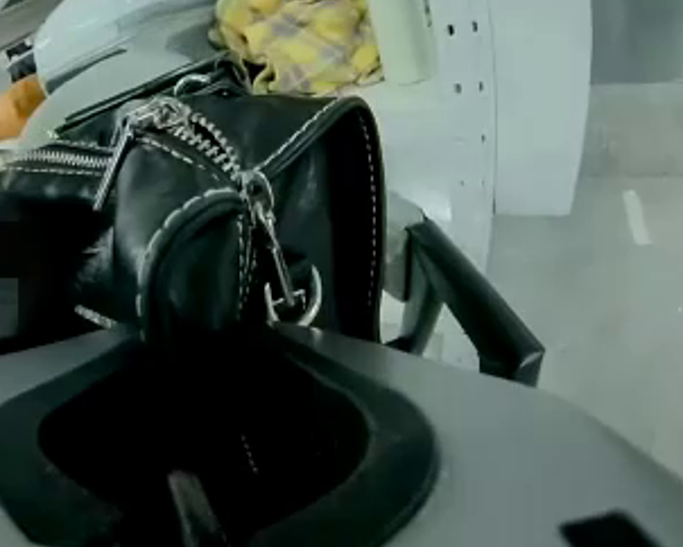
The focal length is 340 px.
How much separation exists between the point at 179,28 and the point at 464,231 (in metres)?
0.470

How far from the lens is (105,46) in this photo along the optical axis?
0.285m

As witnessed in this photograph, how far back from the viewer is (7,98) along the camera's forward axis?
521 millimetres

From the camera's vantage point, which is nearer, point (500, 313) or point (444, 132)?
point (500, 313)

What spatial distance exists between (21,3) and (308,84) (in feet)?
2.830

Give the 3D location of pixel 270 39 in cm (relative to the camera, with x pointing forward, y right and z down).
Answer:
(35.7, -7.2, -28.9)

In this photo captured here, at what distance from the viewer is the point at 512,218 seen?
102.4cm

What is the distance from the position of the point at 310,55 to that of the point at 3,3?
67.5 cm

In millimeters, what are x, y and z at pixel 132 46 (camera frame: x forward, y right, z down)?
(293, -240, -267)

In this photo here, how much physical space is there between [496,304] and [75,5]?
57.0 centimetres

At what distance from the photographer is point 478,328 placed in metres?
0.203

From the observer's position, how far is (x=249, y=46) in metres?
0.369

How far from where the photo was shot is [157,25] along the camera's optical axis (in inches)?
11.90

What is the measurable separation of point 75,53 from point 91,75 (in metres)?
0.119

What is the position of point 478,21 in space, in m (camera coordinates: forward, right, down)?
(0.259, 0.139, -0.204)

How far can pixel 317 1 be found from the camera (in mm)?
357

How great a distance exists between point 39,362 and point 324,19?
0.455 m

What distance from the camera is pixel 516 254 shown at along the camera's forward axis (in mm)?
983

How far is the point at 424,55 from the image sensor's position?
14.08 inches

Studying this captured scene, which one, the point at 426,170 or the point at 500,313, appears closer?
the point at 500,313
